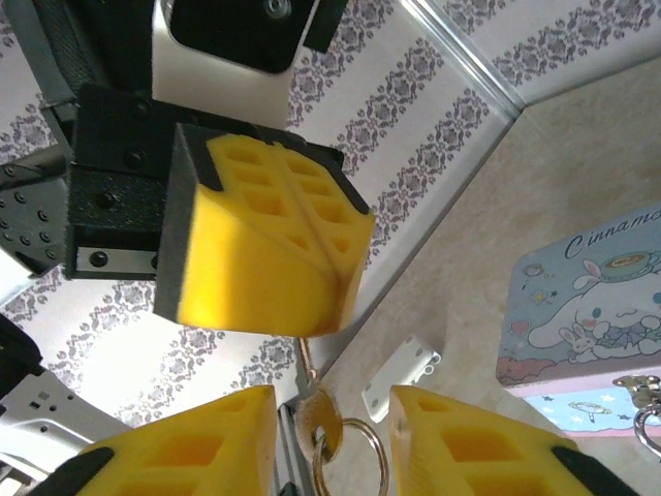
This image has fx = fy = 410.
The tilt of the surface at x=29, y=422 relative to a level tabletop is 76 degrees.
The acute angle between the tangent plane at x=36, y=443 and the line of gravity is 11 degrees.
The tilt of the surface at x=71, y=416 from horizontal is 71 degrees.
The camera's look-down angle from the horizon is 13 degrees.
